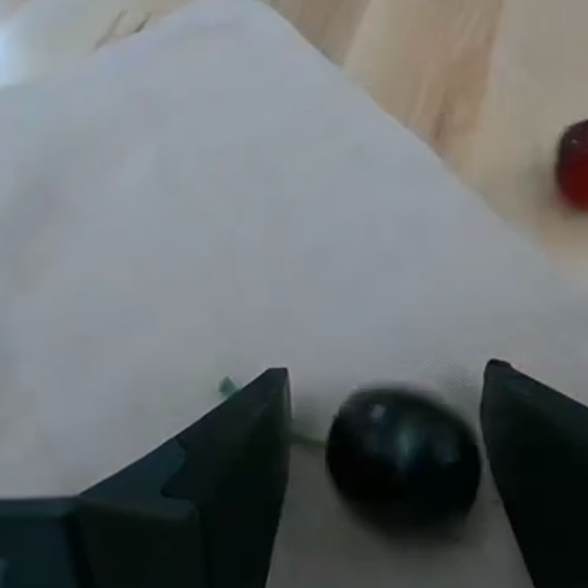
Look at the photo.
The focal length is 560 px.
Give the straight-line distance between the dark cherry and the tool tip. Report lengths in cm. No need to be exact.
2
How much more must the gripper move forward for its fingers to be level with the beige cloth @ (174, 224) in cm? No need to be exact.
4
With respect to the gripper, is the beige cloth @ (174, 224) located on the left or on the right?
left
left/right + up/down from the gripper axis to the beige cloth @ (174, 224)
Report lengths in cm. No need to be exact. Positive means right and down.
-5, -2
